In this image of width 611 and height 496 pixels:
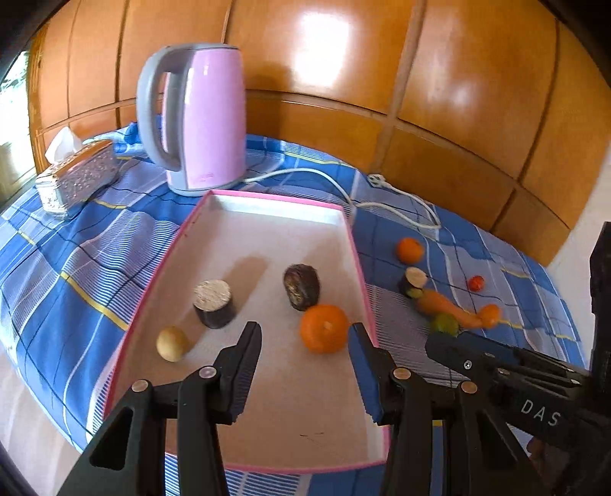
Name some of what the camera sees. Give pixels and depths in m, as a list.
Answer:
- tangerine (323, 328): 0.170 m
- cut dark cylinder (212, 303): 0.171 m
- pink-edged tray (351, 252): 0.249 m
- dark brown fruit (301, 286): 0.189 m
- small tan fruit (172, 343): 0.146 m
- kettle (202, 118): 0.251 m

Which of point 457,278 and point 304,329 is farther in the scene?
point 457,278

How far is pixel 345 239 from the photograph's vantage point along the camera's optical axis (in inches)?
10.92

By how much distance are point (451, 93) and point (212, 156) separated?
484 mm

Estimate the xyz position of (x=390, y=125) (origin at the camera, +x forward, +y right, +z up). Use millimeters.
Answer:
(406, 182, 297)

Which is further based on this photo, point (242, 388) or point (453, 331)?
point (453, 331)

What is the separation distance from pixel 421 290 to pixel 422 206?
272mm

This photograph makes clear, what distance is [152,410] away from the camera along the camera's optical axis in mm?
55

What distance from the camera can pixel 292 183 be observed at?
0.390 metres

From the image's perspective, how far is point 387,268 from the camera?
0.292 metres

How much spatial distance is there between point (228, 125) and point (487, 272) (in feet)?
1.653

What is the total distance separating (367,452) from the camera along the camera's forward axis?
125 mm

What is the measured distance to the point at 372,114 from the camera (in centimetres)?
39.8

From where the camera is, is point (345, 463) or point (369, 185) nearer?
point (345, 463)

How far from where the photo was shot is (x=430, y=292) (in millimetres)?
238

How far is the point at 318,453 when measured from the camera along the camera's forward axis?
0.125 m

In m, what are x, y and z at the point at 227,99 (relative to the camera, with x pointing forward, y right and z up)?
(0.256, -0.107, 0.234)

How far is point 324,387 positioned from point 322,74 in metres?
0.517
